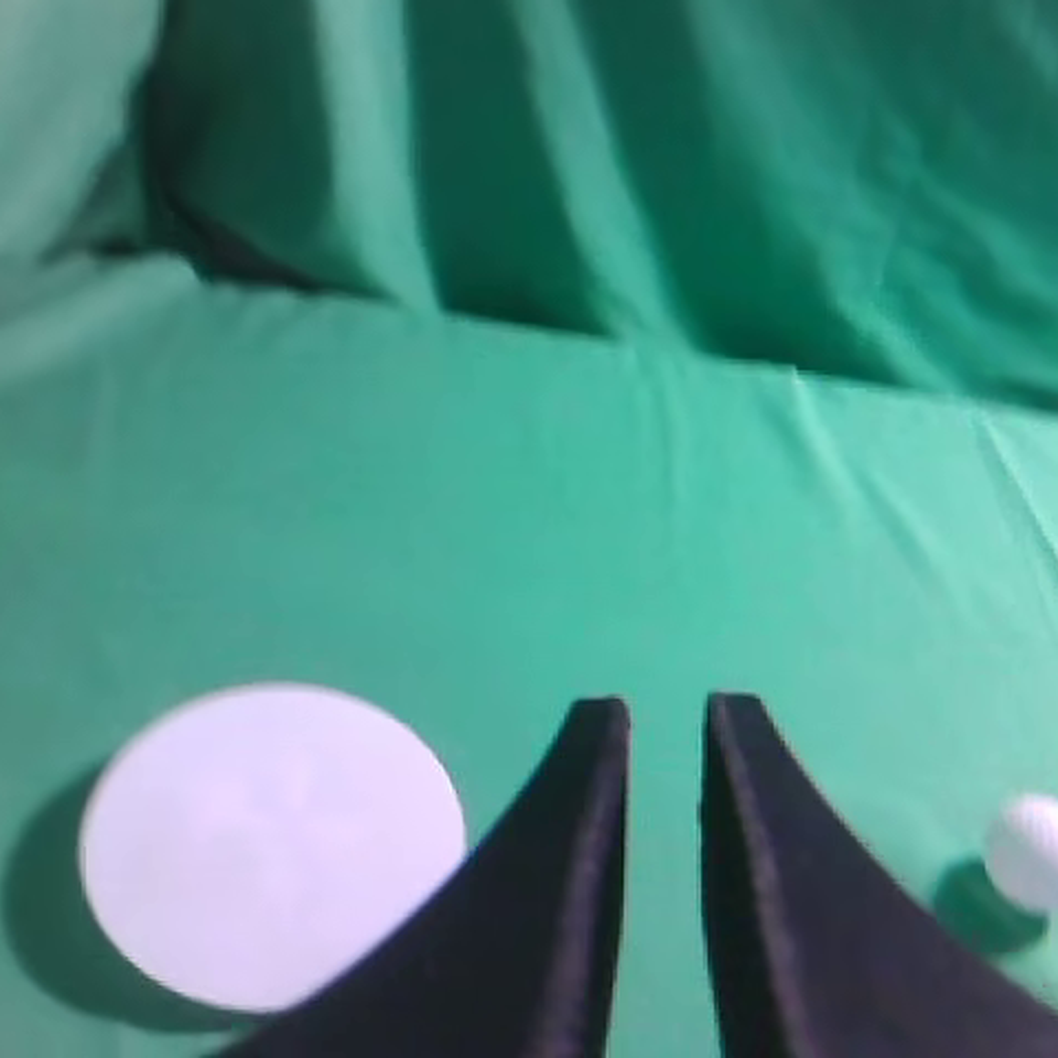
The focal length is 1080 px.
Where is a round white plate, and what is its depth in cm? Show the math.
Location: (270, 840)
Endpoints: (122, 951), (398, 721)
Span in the image = √((398 − 122)² + (951 − 721)²) = 359 px
Actual span ≈ 11.4 cm
Distance from the camera = focal length × actual span / span in the image = 1080 × 11.4 / 359 = 34.3 cm
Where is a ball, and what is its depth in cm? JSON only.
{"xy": [1043, 849], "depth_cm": 38.4}
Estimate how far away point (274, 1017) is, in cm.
31.4
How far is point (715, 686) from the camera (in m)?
0.46
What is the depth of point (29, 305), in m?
0.57
